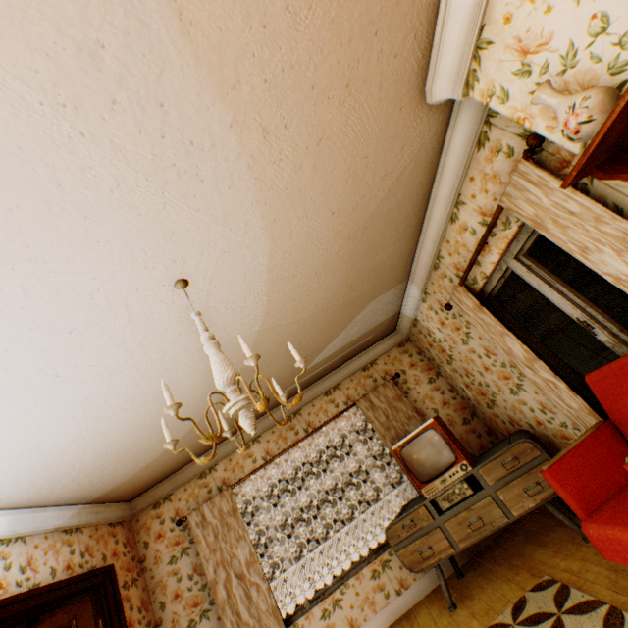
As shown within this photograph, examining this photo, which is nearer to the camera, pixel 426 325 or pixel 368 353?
pixel 426 325

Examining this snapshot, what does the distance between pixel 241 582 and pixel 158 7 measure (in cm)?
582

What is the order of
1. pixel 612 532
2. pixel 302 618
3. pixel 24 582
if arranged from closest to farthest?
1. pixel 612 532
2. pixel 24 582
3. pixel 302 618

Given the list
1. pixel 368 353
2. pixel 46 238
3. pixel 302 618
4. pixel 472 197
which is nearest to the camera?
pixel 46 238

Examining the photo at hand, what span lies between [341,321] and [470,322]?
1.57 m

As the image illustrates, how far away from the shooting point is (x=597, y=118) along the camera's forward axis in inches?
52.7

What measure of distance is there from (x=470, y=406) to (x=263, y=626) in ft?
13.8

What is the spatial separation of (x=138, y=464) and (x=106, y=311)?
3034 mm

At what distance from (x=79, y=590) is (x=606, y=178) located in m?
5.91

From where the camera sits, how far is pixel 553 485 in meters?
2.29

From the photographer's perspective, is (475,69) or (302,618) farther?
(302,618)

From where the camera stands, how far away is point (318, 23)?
1.52 meters

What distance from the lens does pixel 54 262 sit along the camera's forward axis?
168cm

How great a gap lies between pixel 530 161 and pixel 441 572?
4.17 meters

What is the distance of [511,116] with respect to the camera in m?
1.85

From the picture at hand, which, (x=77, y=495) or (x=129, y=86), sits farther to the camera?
(x=77, y=495)

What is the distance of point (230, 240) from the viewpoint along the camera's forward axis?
7.25 feet

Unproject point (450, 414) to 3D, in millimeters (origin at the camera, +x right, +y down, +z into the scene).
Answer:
(2241, 1647, 5141)

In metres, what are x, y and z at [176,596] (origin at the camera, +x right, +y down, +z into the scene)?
(-1.94, 3.97, 4.42)

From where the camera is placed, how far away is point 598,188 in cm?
196

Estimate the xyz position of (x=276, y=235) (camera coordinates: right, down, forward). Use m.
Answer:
(-0.29, -0.61, 2.41)

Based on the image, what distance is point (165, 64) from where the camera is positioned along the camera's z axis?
1328 millimetres

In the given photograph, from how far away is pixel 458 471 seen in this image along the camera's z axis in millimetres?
3627
